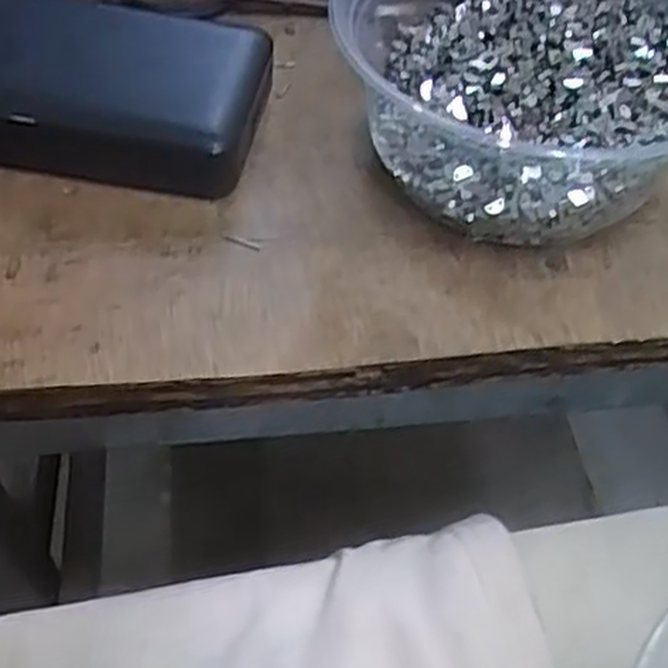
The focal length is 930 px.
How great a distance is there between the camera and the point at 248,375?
26.4 cm

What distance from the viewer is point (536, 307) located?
28.8 centimetres

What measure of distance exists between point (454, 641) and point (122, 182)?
7.07 inches

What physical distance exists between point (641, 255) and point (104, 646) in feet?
0.66

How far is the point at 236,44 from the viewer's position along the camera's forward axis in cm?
32.8

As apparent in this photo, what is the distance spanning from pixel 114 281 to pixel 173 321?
2.5 cm

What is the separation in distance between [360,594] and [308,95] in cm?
19.6

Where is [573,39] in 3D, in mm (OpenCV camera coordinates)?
(83, -103, 315)

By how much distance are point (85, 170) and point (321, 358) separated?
4.30 inches

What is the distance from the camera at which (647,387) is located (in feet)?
1.10

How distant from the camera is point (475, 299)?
0.946ft

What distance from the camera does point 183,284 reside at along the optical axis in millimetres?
286

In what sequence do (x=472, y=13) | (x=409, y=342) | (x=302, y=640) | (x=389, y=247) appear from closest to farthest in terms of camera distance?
1. (x=302, y=640)
2. (x=409, y=342)
3. (x=389, y=247)
4. (x=472, y=13)

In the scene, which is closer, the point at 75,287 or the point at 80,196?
the point at 75,287

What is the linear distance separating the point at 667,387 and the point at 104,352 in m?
0.20

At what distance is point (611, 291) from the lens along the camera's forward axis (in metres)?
0.29

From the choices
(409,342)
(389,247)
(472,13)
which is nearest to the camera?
(409,342)

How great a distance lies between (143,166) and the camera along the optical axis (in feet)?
1.00

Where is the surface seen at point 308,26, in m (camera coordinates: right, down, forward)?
(-0.011, -0.131, 0.389)

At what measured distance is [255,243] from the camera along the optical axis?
0.983 ft

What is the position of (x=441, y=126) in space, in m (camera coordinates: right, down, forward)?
(0.036, -0.070, 0.308)

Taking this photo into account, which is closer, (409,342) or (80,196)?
(409,342)
